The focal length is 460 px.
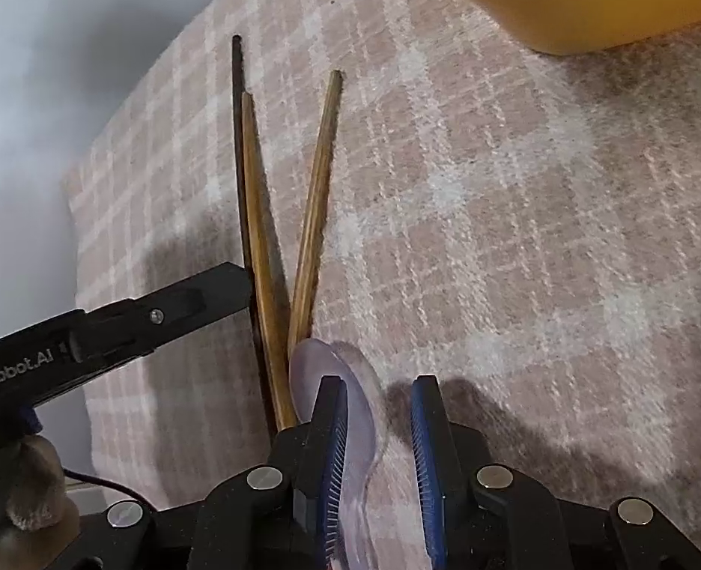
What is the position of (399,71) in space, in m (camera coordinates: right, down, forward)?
(0.016, -0.070, 0.139)

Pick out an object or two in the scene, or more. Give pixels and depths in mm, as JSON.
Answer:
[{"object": "cloth", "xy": [612, 222], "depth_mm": 95}, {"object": "translucent spoon", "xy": [365, 433], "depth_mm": 143}, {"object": "chopsticks", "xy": [259, 238], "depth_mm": 178}]

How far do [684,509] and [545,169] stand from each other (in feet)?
0.306

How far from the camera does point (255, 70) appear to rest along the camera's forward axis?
195mm

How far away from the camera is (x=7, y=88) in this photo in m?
0.316

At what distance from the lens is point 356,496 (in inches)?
5.73

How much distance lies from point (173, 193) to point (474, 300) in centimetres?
18.8

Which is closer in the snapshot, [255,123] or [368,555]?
[368,555]

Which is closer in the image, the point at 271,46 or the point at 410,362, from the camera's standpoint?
the point at 410,362

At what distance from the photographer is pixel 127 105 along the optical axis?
307 mm

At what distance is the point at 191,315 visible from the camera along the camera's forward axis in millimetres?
146

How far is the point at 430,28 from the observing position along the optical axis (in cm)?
13.1

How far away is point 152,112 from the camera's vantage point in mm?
271

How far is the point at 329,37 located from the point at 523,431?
0.508ft

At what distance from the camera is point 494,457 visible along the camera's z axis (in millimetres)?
114

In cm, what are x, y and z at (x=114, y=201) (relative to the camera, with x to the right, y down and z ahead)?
(-17.9, -6.1, 31.0)

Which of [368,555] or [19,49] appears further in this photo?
[19,49]

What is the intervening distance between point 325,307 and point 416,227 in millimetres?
45
